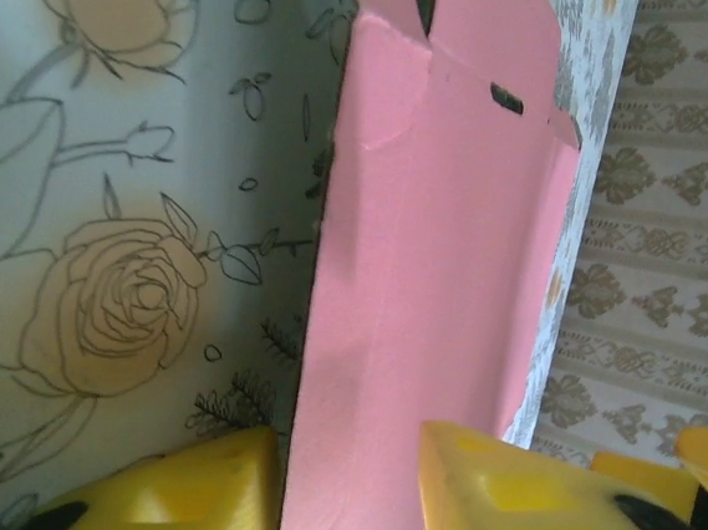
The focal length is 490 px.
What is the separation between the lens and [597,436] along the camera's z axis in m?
0.582

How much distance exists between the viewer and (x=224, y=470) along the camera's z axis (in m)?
0.072

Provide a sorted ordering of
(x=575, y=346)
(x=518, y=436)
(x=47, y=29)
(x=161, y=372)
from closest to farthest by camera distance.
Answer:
(x=47, y=29) → (x=161, y=372) → (x=518, y=436) → (x=575, y=346)

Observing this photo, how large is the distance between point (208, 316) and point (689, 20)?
68.3 centimetres

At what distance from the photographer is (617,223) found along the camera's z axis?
58.2cm

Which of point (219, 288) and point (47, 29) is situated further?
point (219, 288)

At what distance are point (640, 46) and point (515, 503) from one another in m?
0.662

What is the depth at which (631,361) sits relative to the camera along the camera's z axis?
568 mm

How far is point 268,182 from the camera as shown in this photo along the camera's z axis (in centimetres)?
8.7

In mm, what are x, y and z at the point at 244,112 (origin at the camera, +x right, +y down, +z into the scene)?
(-18, -25, 79)

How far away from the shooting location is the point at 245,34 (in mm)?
75

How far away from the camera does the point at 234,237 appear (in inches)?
3.26

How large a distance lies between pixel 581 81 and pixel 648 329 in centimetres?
35.0

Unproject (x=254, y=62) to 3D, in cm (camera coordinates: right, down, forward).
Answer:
(-1.6, -3.3, 7.8)

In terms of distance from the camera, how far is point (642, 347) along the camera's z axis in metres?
0.563

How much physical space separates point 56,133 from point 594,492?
8.2cm

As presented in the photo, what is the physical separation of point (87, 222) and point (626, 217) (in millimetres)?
630

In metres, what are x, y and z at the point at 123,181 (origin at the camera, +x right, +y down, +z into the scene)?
(-0.030, -0.011, 0.063)

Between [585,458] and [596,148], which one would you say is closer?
[596,148]

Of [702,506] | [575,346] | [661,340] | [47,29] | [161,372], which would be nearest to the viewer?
[47,29]

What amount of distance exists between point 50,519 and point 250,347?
4.1 cm

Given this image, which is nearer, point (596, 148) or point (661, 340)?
point (596, 148)

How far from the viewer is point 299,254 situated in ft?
0.327
